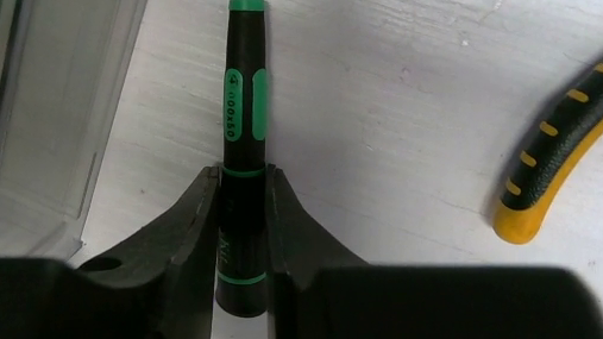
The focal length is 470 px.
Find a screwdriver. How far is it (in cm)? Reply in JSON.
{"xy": [242, 261], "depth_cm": 14.2}
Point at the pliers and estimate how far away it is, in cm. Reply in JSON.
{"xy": [601, 98], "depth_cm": 11.7}
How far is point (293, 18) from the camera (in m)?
0.13
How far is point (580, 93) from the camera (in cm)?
12.0
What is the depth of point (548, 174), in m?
0.12
